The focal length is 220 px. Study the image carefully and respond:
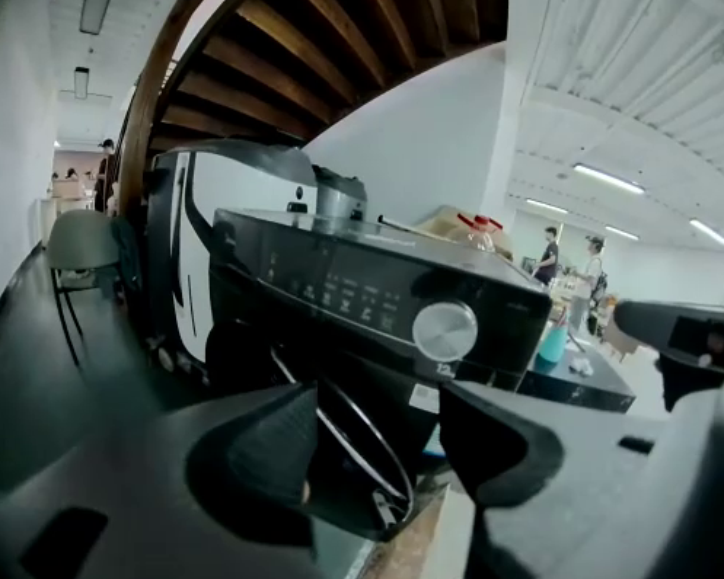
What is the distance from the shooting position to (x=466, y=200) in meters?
1.416

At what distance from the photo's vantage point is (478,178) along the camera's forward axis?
1.337 metres

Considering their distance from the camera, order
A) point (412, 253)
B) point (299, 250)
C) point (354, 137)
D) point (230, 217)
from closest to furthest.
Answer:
1. point (412, 253)
2. point (299, 250)
3. point (230, 217)
4. point (354, 137)

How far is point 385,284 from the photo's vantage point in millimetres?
237

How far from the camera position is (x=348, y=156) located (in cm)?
165.4

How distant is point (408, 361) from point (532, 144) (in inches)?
160.40

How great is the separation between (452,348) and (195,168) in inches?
34.26

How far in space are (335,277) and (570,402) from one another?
80.6cm

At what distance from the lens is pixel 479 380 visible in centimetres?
21.4

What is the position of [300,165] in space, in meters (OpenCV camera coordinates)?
(-0.244, -0.477, 0.764)

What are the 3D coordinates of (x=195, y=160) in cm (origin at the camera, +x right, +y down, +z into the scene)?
(-55.9, -41.3, 57.0)

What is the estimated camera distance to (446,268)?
0.209 m

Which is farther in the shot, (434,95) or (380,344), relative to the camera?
(434,95)

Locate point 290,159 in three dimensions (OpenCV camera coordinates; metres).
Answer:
(-0.265, -0.465, 0.702)

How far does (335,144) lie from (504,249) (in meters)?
1.590

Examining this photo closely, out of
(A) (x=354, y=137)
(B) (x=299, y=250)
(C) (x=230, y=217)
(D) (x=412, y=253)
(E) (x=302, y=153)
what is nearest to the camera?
(D) (x=412, y=253)

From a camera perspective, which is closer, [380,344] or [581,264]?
[380,344]

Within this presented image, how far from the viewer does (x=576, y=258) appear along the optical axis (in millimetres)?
4420

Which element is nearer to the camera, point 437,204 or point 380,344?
point 380,344

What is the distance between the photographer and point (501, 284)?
19.0cm

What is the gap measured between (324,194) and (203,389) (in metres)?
1.206

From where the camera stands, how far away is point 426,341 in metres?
0.216

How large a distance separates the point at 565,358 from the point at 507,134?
190.0 cm
